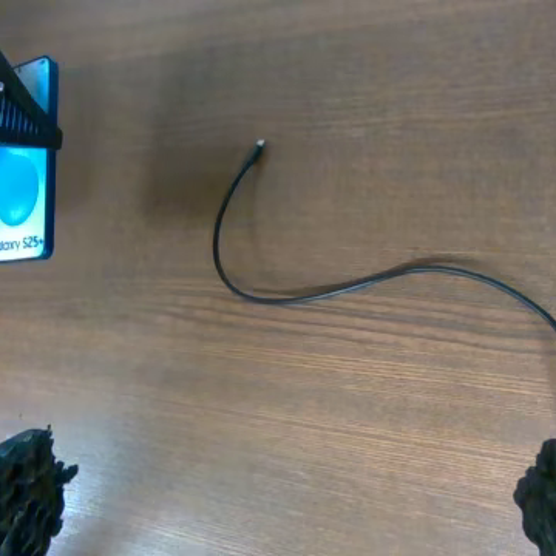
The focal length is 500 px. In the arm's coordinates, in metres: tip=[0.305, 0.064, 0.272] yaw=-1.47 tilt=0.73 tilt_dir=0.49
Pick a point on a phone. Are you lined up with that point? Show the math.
Phone: pixel (22, 167)
Going straight down, the gripper lands at: (427, 416)
Gap right in the picture ≈ -0.289 m
Gap up in the picture ≈ 0.186 m
Picture right, in the arm's axes = (cos(yaw), sin(yaw)) = (cos(-1.47), sin(-1.47)) = (0.101, -0.995)
Picture up, in the arm's axes = (-sin(yaw), cos(yaw)) = (0.995, 0.101)
Move = gap right × picture right + gap up × picture up = -0.289 × (0.101, -0.995) + 0.186 × (0.995, 0.101) = (0.156, 0.306) m
New position = tip + move = (0.305, 0.064) + (0.156, 0.306) = (0.461, 0.370) m
Distance to move = √(0.156² + 0.306²) = 0.343 m
Lined up (within 0.02 m)? 0.343 ≥ 0.02, so no
